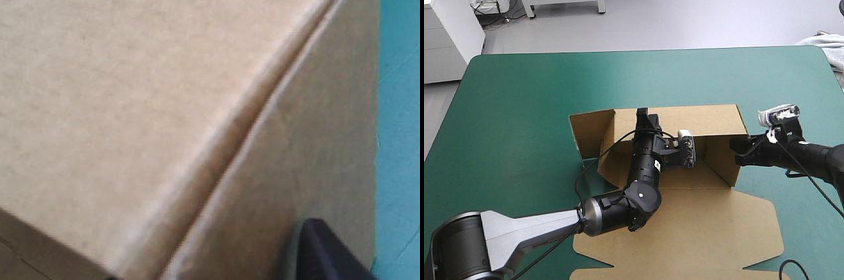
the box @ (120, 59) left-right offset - 2.4 cm left
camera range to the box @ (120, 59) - 9.6 cm
